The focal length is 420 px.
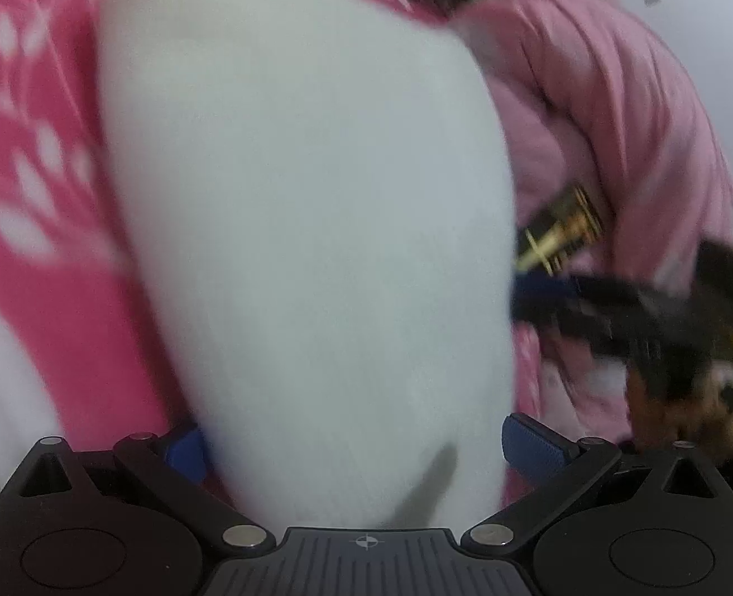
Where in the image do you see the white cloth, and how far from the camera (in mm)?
[310, 228], 123 mm

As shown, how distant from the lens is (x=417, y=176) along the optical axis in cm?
16.4

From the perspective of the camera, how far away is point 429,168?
6.75 inches

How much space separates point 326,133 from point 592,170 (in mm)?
424

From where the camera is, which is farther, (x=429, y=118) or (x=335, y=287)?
(x=429, y=118)

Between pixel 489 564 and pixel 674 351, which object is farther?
pixel 674 351

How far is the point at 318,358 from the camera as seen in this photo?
4.70 inches

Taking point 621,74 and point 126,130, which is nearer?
point 126,130

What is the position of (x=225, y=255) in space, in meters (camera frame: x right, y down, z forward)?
(-0.037, -0.011, 0.105)

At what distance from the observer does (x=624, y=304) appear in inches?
10.12

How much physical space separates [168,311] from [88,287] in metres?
0.03

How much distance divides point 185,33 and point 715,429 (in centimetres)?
36.7

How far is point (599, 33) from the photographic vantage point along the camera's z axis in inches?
13.10

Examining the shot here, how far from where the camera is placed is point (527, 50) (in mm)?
356

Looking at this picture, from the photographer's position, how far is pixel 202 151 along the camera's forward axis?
10.3cm

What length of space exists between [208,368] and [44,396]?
0.05 m

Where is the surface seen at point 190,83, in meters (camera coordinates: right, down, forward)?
(-0.050, -0.062, 0.101)

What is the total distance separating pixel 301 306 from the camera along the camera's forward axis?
0.12 metres
